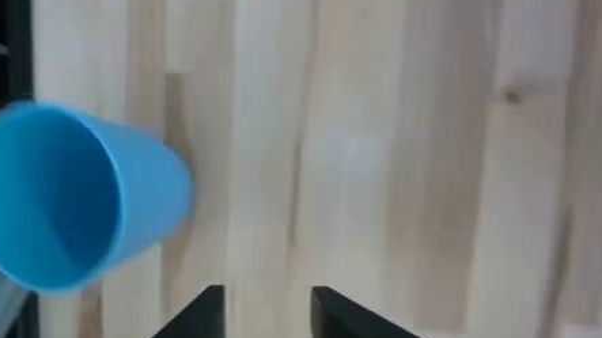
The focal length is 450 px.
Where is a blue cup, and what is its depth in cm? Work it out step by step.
Position in the image: (122, 175)
Endpoints: (23, 103), (117, 262)
Size in pixels = sqrt((117 - 23)^2 + (262 - 103)^2) = 185 px
True size ≈ 7.5 cm
Distance = focal length * true size / size in pixels = 450 * 7.5 / 185 = 18.2 cm
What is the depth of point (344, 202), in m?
0.24
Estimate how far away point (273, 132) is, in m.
0.25
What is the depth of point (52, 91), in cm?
29.0
